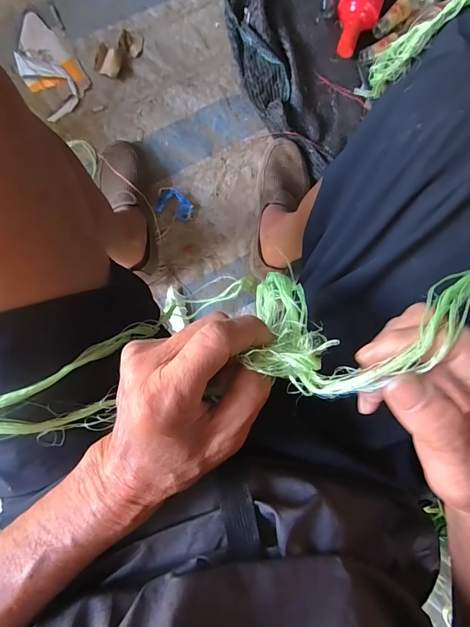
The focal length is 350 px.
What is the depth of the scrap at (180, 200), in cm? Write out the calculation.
Edge pixels: (156, 198), (194, 212)
True size ≈ 7.9 cm
Size in pixels = √((194 - 156)² + (212 - 198)²) = 40 px
Distance = focal length · true size / size in pixels = 350 · 7.9 / 40 = 69.1 cm
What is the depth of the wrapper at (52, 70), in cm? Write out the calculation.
Edge pixels: (23, 16), (78, 105)
True size ≈ 19.8 cm
Size in pixels = √((78 - 23)² + (105 - 16)²) = 105 px
Distance = focal length · true size / size in pixels = 350 · 19.8 / 105 = 66.0 cm
